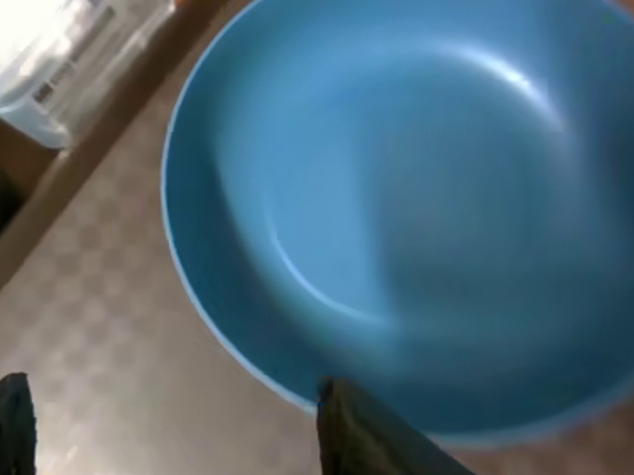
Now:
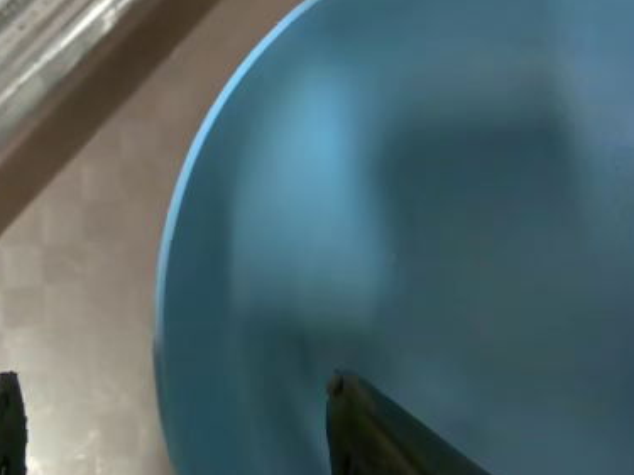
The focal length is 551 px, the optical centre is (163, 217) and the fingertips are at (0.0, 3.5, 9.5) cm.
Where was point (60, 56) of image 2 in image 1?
[116, 66]
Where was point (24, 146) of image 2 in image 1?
[101, 121]
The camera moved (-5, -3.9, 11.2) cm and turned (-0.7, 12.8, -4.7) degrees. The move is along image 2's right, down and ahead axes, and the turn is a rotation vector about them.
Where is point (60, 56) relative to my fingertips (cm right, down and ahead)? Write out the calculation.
Same point in image 1: (116, 66)
Lens distortion: small
With the camera's turn undone = (116, 66) rotated by (0.7, -12.8, 4.7) degrees = (1, 43)
Disparity in x = 1 − 60 = -59 px
Pixels from centre = 1 − 163 = -162 px
Depth = (focal length × move right − pixels from centre × move ahead) / disparity = (551 × (-5) − (-162) × 11.2) / (-59) = (-2755 − (-1814.4)) / (-59) = -940.6 / (-59) = 15.9 cm
Right of the camera = (x − centre x) × depth / focal length = (60 − 163) × 15.9 / 551 = -3.0 cm
Down from the camera = (y − centre y) × depth / focal length = (56 − 217) × 15.9 / 551 = -4.6 cm
From the fingertips = (right, down, depth) − fingertips = (-3.0, -4.6, 15.9) − (0.0, 3.5, 9.5) = (-3.0, -8.1, 6.4) cm
Between the fingers? no
